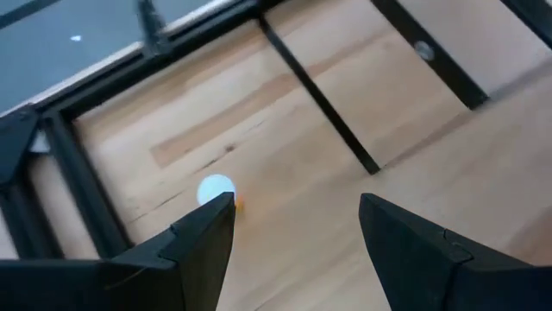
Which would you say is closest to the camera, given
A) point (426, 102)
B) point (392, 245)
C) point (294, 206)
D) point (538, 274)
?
point (538, 274)

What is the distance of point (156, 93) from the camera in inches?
11.22

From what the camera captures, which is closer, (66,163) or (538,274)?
(538,274)

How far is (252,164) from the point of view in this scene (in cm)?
26.8

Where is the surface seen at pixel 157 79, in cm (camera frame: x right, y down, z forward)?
(-12.5, -8.2, 28.9)

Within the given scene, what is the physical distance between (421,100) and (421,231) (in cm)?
24.6

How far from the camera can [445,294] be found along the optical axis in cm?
6.2

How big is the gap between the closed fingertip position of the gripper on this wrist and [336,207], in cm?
15.7

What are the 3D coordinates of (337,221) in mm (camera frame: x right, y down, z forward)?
(55, 58, 255)

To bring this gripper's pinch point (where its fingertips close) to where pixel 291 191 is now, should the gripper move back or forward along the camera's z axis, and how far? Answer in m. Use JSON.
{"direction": "forward", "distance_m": 0.152}

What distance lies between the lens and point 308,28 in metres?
0.303

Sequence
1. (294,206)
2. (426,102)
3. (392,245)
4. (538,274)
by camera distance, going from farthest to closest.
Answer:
1. (426,102)
2. (294,206)
3. (392,245)
4. (538,274)

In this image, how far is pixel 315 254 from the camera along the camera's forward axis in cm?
24.9

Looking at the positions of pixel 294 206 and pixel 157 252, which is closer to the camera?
pixel 157 252

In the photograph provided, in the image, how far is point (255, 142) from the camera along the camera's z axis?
273 millimetres

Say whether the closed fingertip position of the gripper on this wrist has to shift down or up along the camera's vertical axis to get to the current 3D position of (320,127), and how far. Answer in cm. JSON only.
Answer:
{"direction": "up", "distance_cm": 4.9}

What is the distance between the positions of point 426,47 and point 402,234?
0.287 metres

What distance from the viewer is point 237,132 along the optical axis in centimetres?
27.5

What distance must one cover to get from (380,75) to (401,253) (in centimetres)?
24.9

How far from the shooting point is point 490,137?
0.270 meters

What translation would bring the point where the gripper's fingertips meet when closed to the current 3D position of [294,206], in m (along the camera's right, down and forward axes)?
(0.005, 0.026, 0.149)

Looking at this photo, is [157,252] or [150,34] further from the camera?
[150,34]

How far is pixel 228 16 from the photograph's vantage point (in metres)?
0.290

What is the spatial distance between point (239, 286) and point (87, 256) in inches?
5.47

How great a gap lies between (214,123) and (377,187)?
0.169m

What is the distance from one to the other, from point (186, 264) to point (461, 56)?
34.2 cm

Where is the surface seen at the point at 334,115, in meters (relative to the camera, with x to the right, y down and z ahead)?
(0.056, -0.042, 0.279)
